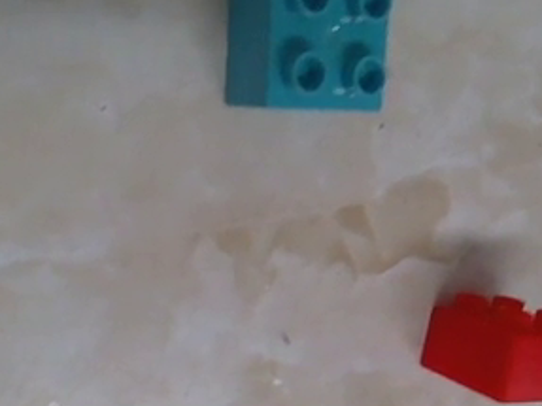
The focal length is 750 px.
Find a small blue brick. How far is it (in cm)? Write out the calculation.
Location: (308, 29)
Endpoints: (227, 29), (387, 35)
Size in the image = sqrt((387 - 227)^2 + (35 - 29)^2) = 160 px
Actual size ≈ 3.6 cm
Distance from the camera = focal length * actual size / size in the image = 750 * 3.6 / 160 = 16.9 cm
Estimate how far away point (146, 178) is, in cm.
17.1
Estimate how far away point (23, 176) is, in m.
0.158
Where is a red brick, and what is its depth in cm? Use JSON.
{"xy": [501, 350], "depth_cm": 20.2}
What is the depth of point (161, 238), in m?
0.176
